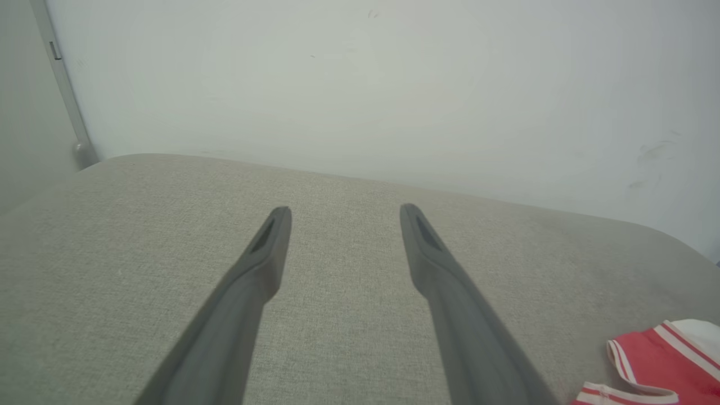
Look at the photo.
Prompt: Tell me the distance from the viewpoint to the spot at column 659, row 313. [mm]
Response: Maybe 307 mm.

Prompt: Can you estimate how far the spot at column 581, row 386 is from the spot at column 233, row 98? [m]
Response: That's roughly 0.719 m.

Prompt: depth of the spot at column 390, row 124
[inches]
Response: It's 24.9 in away.

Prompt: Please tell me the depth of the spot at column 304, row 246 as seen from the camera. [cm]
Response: 30.9 cm from the camera.

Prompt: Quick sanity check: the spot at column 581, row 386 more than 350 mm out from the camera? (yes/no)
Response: No.

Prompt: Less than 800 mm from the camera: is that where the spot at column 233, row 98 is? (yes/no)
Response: Yes.

